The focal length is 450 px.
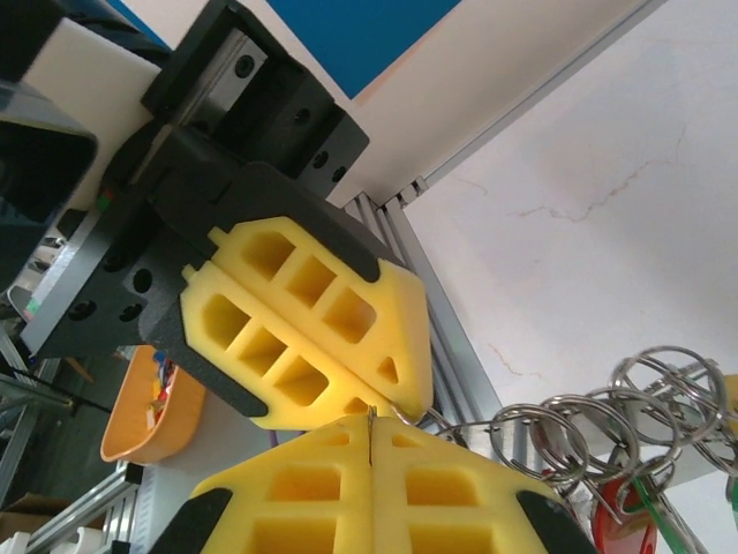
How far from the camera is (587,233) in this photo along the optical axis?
0.430 meters

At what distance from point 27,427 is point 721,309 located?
12.701 ft

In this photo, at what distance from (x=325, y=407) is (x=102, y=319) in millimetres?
69

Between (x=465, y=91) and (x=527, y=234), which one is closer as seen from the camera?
(x=527, y=234)

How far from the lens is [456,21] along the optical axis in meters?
0.594

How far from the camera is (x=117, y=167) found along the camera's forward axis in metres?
0.121

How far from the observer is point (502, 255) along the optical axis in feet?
1.576

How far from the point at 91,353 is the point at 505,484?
0.119 metres

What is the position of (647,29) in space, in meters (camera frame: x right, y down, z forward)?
(0.328, -0.289, 0.524)

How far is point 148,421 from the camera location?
73.4cm

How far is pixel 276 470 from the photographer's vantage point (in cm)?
7.0

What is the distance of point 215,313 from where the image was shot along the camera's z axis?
4.42 inches

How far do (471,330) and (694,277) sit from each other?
0.192 m

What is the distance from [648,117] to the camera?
457mm

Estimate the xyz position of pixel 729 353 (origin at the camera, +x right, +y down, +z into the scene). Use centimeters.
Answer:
(25.0, 5.3, 30.9)

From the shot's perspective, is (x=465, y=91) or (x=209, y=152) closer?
(x=209, y=152)

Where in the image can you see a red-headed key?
(620, 519)

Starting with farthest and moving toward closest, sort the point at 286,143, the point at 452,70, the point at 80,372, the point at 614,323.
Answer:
the point at 80,372 > the point at 452,70 > the point at 614,323 > the point at 286,143
